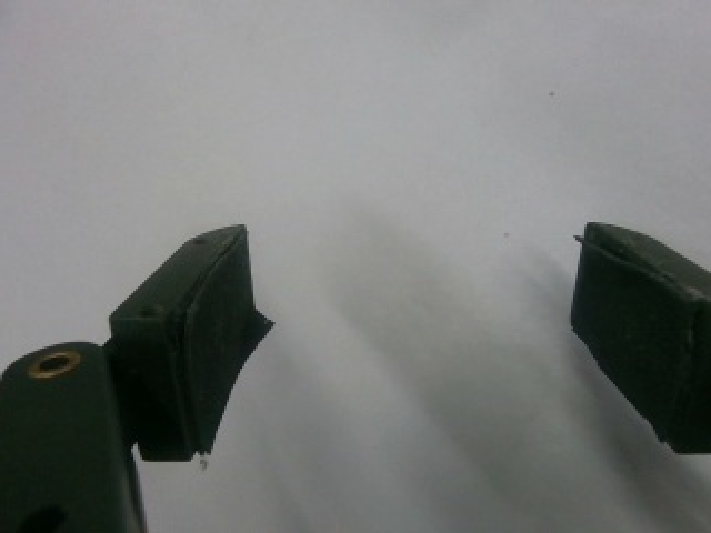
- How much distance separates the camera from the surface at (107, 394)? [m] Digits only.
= 0.064
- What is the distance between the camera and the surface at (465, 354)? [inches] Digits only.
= 4.4
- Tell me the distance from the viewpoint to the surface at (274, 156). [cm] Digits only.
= 14.9
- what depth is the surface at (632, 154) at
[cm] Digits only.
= 11.6
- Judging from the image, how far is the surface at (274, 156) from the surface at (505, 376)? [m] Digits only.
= 0.092
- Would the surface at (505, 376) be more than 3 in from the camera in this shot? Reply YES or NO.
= YES
